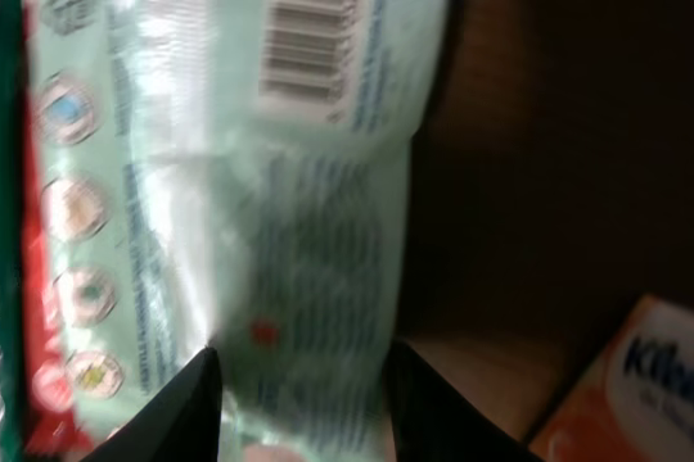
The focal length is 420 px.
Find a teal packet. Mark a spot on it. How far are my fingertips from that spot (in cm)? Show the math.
Where the fingertips would meet: at (294, 382), depth ≈ 9.5 cm
Teal packet: at (229, 111), depth ≈ 9.0 cm
Forward = object depth - fingertip depth = 9.0 - 9.5 = -0.5 cm
Right of the fingertips ≈ -1.4 cm
Down from the fingertips ≈ -6.0 cm
Total distance = sqrt(forward^2 + right^2 + down^2) = sqrt((-0.5)^2 + (-1.4)^2 + (-6.0)^2) = 6.2 cm
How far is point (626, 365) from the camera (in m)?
0.086
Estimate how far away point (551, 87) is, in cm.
8.8
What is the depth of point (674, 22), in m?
0.082
